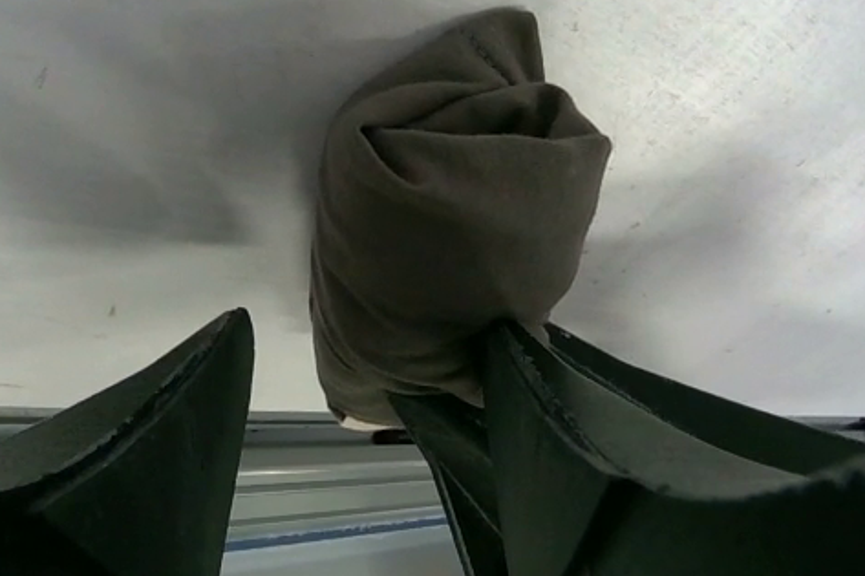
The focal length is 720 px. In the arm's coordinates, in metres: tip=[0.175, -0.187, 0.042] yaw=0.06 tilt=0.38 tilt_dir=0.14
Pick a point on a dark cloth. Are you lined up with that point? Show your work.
Dark cloth: pixel (463, 167)
Going straight down, the gripper lands at: (369, 323)
Offset right in the picture ≈ 0.019 m
Offset up in the picture ≈ 0.036 m
Picture right, in the arm's axes = (cos(yaw), sin(yaw)) = (cos(0.06), sin(0.06)) = (0.998, 0.060)
Picture up, in the arm's axes = (-sin(yaw), cos(yaw)) = (-0.060, 0.998)
Move = offset right × picture right + offset up × picture up = 0.019 × (0.998, 0.060) + 0.036 × (-0.060, 0.998) = (0.017, 0.037) m
Target = tip + move = (0.175, -0.187) + (0.017, 0.037) = (0.192, -0.150) m
Distance to move = √(0.017² + 0.037²) = 0.041 m
Lined up (within 0.02 m)? 0.041 ≥ 0.02, so no
